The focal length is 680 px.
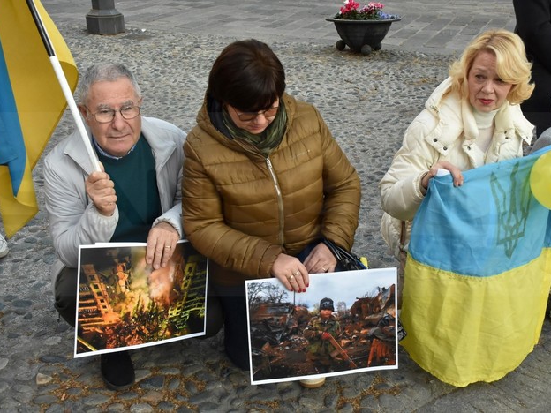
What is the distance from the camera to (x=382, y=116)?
6751 mm

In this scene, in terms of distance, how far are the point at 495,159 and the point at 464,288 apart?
2.00ft

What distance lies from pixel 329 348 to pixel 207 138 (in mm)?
949

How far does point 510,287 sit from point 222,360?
129 cm

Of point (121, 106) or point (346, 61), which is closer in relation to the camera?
point (121, 106)

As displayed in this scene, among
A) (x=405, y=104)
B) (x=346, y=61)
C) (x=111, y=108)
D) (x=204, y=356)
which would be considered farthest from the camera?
(x=346, y=61)

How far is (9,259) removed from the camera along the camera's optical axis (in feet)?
13.1

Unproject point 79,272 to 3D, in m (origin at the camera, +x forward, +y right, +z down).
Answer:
(2.56, -0.73, 0.25)

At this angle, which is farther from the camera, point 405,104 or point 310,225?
point 405,104

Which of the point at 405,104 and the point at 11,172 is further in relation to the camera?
the point at 405,104

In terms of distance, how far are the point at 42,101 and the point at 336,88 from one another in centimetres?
529

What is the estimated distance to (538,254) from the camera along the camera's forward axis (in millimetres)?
2797

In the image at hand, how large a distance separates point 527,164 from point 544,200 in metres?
0.16

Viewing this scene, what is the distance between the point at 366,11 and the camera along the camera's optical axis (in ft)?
31.3

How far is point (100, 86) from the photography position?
8.26 ft

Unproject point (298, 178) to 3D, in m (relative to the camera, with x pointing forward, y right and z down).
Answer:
(2.68, 0.09, -0.11)

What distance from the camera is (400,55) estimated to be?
9406 millimetres

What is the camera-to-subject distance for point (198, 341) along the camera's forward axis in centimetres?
322

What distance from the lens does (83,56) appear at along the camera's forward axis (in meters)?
8.85

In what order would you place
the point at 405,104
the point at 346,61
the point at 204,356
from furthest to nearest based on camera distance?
the point at 346,61 > the point at 405,104 > the point at 204,356

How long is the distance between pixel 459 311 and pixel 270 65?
122 cm

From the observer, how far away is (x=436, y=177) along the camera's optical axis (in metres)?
2.58

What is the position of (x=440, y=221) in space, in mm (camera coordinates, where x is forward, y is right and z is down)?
(2626, 635, 60)
